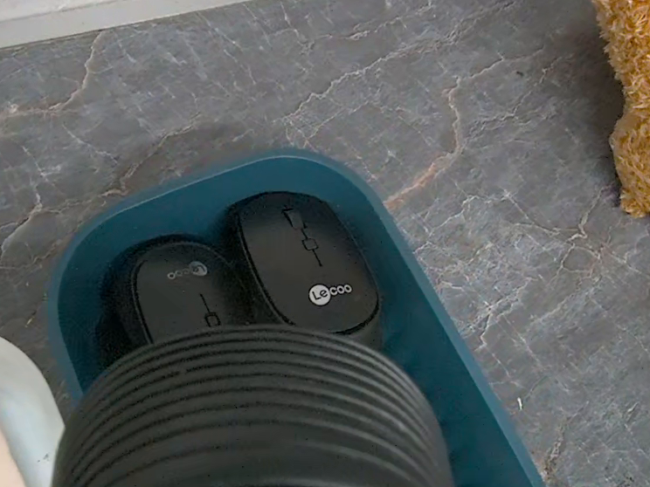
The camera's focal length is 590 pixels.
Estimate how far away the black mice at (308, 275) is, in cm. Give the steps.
Real size ≈ 5.5 cm
Opposite edges: (259, 299), (360, 251)
Size in the image = √((360 - 259)² + (299 - 251)²) = 112 px
Depth = focal length · real size / size in the image = 590 · 5.5 / 112 = 29.0 cm
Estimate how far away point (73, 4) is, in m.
0.403
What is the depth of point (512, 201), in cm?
37.8
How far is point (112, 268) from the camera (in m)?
0.275
